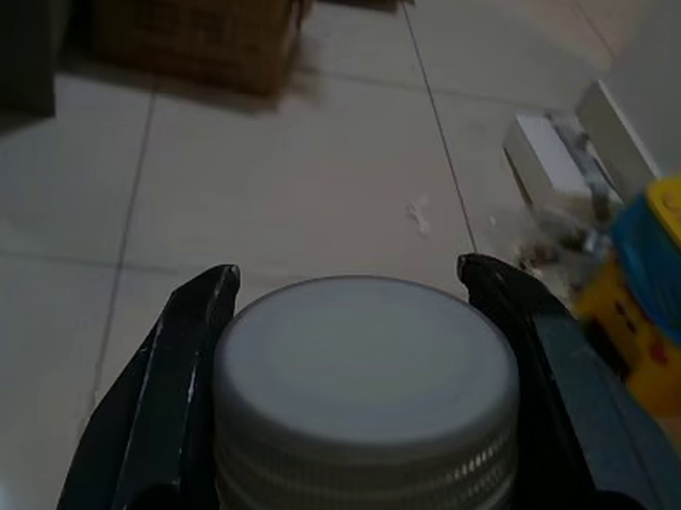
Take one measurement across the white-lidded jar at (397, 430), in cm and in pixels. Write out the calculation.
True size ≈ 3.1 cm
Edges: (216, 430), (515, 430)
Size in pixels = 515 - 216 = 299 px
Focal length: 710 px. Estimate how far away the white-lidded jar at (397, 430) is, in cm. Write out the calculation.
Distance = focal length × true size / size in pixels = 710 × 3.1 / 299 = 7.4 cm
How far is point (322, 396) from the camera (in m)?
0.07
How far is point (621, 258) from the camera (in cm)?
90.0
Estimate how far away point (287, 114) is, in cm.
126.0
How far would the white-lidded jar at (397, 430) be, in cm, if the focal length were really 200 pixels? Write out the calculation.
Distance = focal length × true size / size in pixels = 200 × 3.1 / 299 = 2.1 cm
